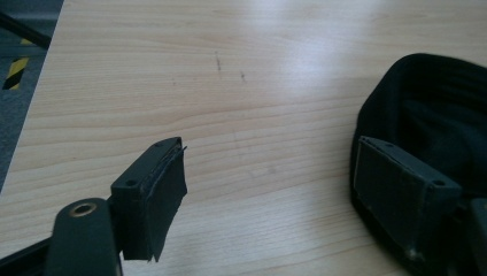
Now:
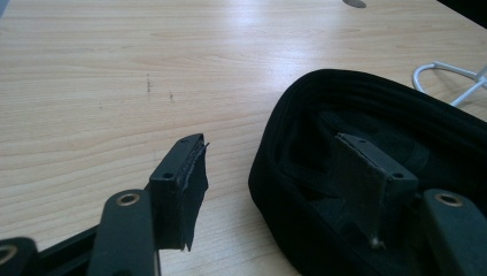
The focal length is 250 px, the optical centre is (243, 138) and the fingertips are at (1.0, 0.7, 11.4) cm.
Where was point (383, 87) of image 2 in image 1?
[478, 77]
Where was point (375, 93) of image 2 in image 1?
[467, 83]
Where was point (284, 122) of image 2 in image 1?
[387, 109]
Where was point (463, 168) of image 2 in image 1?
out of view
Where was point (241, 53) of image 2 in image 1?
[306, 35]
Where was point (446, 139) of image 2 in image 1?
out of view
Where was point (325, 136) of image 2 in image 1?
[419, 126]
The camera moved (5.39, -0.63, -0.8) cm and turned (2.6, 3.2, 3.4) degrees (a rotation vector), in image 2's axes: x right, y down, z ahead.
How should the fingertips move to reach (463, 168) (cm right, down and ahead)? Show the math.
Same point in image 1: out of view, so can't triangulate
Depth: about 21.3 cm
Right of the camera: about 18.9 cm
Down from the camera: about 2.6 cm
From the fingertips = (right, down, depth) - fingertips = (18.9, 2.6, 21.3) - (1.0, 0.7, 11.4) = (17.9, 1.9, 9.9) cm
Would closing now pinch that exact spot? no
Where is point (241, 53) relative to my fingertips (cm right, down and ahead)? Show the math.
Same point in image 1: (306, 35)
Lens distortion: small
Corrected for the turn = (306, 35) rotated by (-2.6, -3.2, -3.4) degrees = (285, 46)
Shift in x = 285 - 241 = 44 px
Pixels from centre = 285 - 243 = 42 px
Depth = (focal length * move right - pixels from centre * move ahead) / shift = (250 * 5.39 - 42 * (-0.8)) / 44 = (1347.5 - (-33.6)) / 44 = 1381.1 / 44 = 31.4 cm
Right of the camera = (x - centre x) * depth / focal length = (241 - 243) * 31.4 / 250 = -0.3 cm
Down from the camera = (y - centre y) * depth / focal length = (53 - 138) * 31.4 / 250 = -10.7 cm
From the fingertips = (right, down, depth) - fingertips = (-0.3, -10.7, 31.4) - (1.0, 0.7, 11.4) = (-1.3, -11.4, 20.0) cm
Would closing now pinch that exact spot? no
